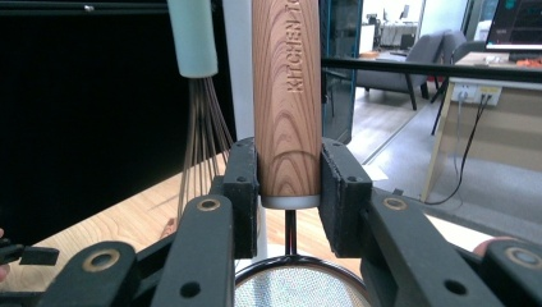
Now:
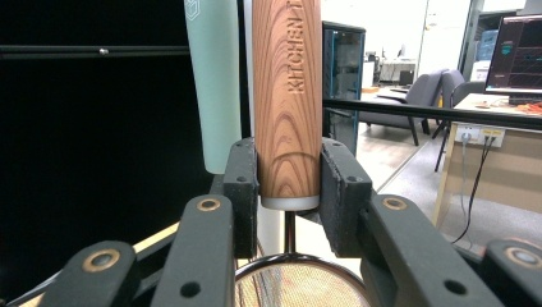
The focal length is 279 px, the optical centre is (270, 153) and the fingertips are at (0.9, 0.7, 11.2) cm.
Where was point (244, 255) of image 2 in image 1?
[198, 93]
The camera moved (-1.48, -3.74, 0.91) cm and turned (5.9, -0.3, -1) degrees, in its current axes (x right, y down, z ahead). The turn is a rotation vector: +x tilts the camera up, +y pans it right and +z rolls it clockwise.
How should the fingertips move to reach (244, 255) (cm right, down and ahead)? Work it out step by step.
Same point in image 1: (198, 93)
Lens distortion: small
With the camera's turn undone = (198, 93) rotated by (-5.9, 0.3, 1) degrees = (202, 121)
Parallax in y = 121 - 255 = -134 px
Pixels from centre = 121 - 153 = -32 px
Depth = (focal length * move down - pixels from centre * move ahead) / parallax = (279 * (-3.74) - (-32) * 0.91) / (-134) = (-1043.46 - (-29.12)) / (-134) = -1014.34 / (-134) = 7.6 cm
Right of the camera = (x - centre x) * depth / focal length = (244 - 270) * 7.6 / 279 = -0.7 cm
Down from the camera = (y - centre y) * depth / focal length = (255 - 153) * 7.6 / 279 = 2.8 cm
From the fingertips = (right, down, depth) - fingertips = (-0.7, 2.8, 7.6) - (0.9, 0.7, 11.2) = (-1.6, 2.1, -3.6) cm
If I closed now, would that point be between the fingertips? maybe
